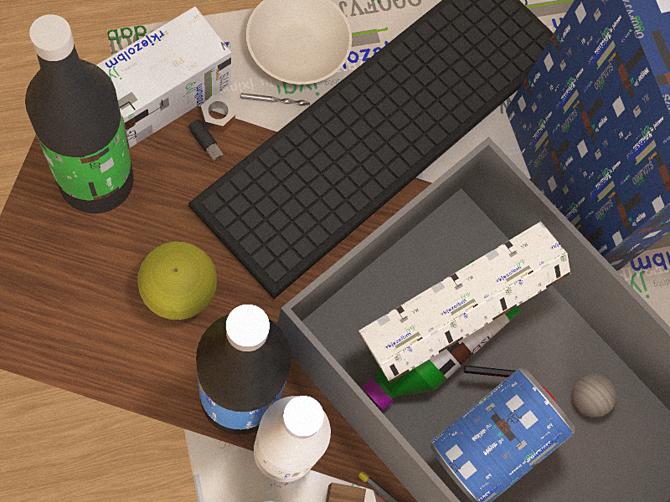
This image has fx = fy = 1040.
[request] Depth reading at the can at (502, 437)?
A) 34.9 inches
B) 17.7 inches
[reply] A) 34.9 inches
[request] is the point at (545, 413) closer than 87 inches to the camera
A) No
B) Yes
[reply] B) Yes
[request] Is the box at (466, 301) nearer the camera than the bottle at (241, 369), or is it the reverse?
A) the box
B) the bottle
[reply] B) the bottle
